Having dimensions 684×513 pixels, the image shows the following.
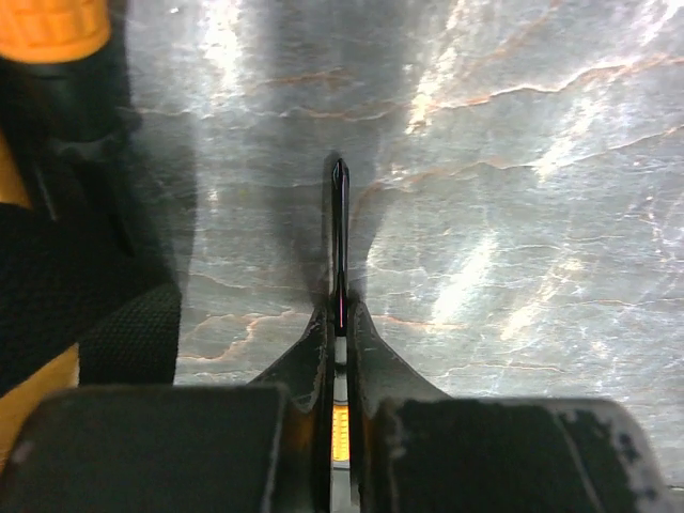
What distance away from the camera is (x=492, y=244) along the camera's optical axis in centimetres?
12.9

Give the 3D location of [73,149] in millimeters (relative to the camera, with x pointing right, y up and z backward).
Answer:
(-56, 22, -84)

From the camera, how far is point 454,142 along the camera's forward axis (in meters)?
0.102

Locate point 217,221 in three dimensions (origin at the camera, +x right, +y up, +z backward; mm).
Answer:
(-37, 10, -119)

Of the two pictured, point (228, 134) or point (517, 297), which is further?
point (517, 297)

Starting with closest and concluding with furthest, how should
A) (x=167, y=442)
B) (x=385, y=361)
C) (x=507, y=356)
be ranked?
1. (x=167, y=442)
2. (x=385, y=361)
3. (x=507, y=356)

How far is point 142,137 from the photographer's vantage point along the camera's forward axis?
99 millimetres

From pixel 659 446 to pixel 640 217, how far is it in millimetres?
239

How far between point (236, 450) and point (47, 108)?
3.10 inches

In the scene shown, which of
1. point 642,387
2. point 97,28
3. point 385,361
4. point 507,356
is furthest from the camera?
point 642,387

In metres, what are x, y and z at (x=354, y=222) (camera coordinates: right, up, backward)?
(0.002, 0.010, -0.121)

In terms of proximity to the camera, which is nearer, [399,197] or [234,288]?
[399,197]

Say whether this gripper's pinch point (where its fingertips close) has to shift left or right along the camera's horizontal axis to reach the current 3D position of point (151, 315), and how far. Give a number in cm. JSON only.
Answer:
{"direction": "left", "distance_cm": 5.8}

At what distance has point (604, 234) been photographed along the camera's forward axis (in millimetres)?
127

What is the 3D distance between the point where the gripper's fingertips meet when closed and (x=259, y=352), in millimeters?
47

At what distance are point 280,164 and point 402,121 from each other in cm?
3.2

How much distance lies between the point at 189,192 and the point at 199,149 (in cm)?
1.5

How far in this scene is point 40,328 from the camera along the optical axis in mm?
74

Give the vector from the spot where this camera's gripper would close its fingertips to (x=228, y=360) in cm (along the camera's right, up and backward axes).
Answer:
(-4.9, -2.4, -2.9)

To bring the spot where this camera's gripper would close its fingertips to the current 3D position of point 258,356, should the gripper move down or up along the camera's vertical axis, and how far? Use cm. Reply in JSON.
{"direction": "down", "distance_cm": 2.2}

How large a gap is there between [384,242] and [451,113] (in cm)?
4.4

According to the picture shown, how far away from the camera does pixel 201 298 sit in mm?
145

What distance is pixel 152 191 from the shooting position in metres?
0.111

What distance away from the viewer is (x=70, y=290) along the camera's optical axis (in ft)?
0.272

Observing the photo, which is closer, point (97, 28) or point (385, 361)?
point (97, 28)

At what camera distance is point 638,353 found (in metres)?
0.182

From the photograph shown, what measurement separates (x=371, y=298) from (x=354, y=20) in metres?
0.090
